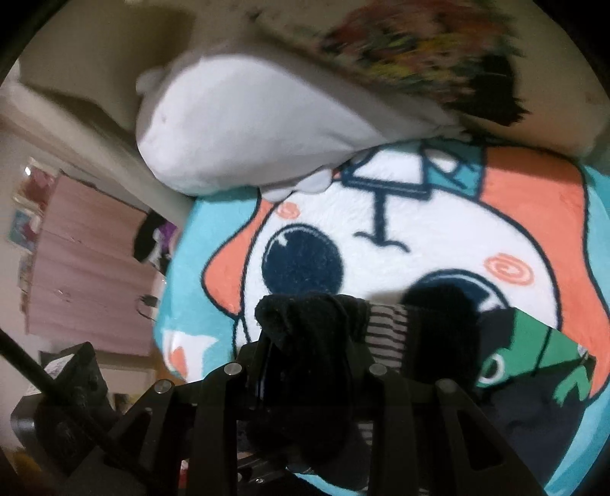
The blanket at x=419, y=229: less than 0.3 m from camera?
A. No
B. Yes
B.
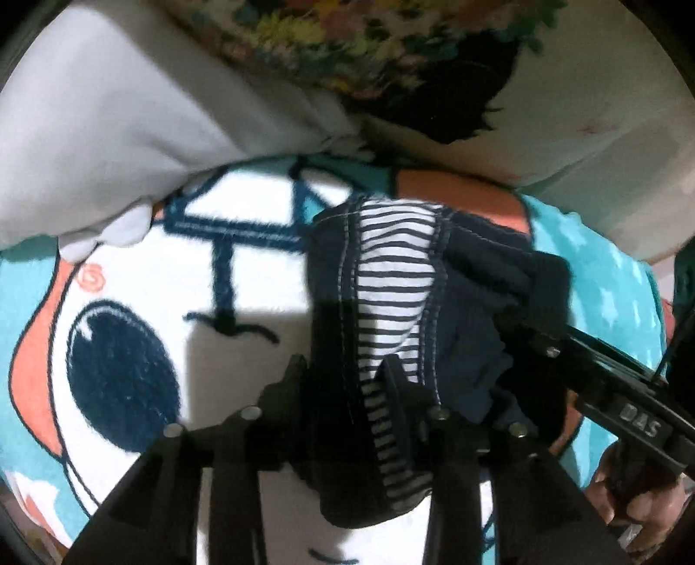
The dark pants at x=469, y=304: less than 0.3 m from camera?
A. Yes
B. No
A.
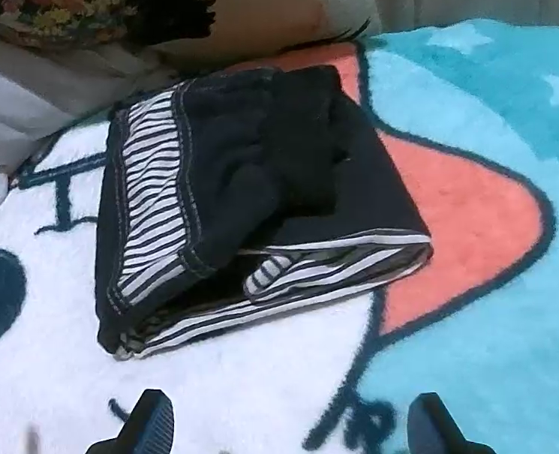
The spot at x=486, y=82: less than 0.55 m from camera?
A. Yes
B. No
A.
